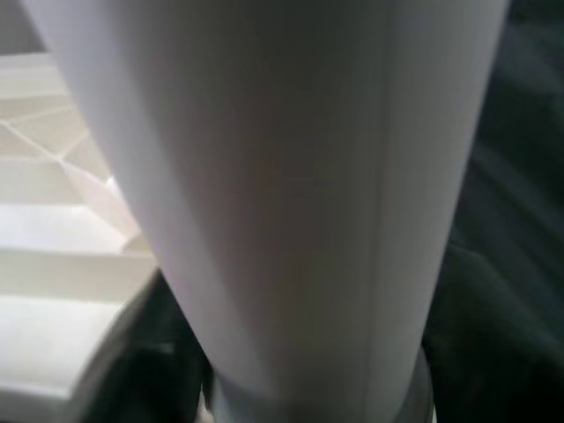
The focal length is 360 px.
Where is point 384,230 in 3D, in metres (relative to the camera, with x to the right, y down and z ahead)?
(0.015, 0.003, 0.053)

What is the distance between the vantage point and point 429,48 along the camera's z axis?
43 millimetres

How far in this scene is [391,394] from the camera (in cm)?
6.0

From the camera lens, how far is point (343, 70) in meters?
0.043

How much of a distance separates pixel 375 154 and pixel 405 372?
38mm

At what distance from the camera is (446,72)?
4.6cm

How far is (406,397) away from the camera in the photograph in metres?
0.063

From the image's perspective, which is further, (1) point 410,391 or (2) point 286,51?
(1) point 410,391

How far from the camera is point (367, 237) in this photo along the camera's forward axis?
2.10 inches

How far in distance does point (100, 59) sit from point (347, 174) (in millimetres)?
36

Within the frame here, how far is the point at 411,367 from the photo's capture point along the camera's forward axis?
0.203ft

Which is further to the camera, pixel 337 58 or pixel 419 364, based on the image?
pixel 419 364

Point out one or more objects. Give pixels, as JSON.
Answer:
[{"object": "leg", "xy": [282, 193]}]

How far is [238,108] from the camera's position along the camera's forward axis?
4.6 cm

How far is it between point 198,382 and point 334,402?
0.023 metres

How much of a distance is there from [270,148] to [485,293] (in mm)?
45

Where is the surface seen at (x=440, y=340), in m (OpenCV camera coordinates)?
(0.028, 0.023, 0.062)
